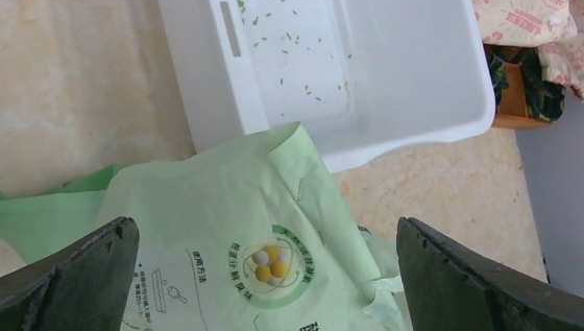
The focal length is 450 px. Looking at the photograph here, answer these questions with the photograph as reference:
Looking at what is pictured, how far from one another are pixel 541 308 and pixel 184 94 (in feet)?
1.20

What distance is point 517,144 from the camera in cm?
81.4

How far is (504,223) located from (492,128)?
0.511ft

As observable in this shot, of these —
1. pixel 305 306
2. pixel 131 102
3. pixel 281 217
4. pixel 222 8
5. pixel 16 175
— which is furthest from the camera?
pixel 131 102

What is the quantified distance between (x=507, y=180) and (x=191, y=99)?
1.926ft

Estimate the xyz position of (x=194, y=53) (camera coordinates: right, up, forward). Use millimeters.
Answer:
(-78, 89, 357)

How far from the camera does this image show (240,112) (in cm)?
29.0

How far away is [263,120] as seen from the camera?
0.982 ft

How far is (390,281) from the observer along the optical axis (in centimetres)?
24.7

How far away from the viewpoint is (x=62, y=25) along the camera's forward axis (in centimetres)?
37.1

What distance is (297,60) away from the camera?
520 millimetres

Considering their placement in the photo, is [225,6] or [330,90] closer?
[225,6]

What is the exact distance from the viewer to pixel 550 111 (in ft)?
2.47

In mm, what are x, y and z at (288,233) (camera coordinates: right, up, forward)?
(-2, -34, 226)

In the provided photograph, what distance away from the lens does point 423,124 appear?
0.51 meters

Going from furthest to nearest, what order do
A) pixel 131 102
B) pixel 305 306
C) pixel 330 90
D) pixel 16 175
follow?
pixel 330 90, pixel 131 102, pixel 16 175, pixel 305 306

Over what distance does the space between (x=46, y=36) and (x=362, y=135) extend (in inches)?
13.95

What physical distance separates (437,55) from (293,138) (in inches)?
14.09

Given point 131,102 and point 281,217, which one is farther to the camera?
point 131,102

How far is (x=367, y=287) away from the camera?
24.4cm

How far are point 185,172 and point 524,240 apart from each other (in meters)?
0.71

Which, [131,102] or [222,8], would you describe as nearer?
[222,8]

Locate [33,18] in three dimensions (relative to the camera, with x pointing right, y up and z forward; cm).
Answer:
(-21.3, 12.1, 35.8)
